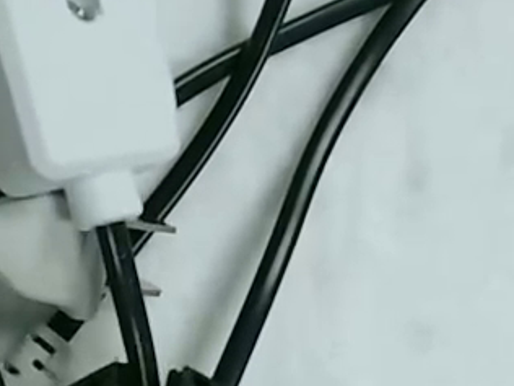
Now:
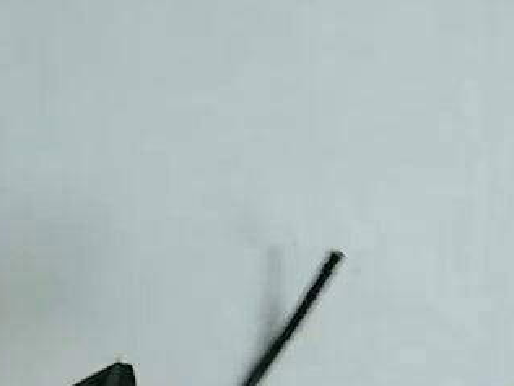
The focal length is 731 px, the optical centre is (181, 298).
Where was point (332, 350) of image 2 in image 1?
out of view
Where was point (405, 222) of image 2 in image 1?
out of view
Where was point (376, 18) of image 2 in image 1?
out of view
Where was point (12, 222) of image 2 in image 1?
out of view
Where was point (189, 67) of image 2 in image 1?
out of view
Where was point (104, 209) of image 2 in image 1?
out of view
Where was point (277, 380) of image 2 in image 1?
out of view
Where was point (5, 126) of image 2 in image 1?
out of view
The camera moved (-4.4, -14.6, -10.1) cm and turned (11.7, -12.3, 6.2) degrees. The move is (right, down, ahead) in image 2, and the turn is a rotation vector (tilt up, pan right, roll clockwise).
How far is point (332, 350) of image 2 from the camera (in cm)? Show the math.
In image 1: out of view, so can't triangulate
Depth ≈ 27.9 cm
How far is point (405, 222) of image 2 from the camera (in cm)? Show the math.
In image 1: out of view, so can't triangulate
Depth ≈ 28.9 cm
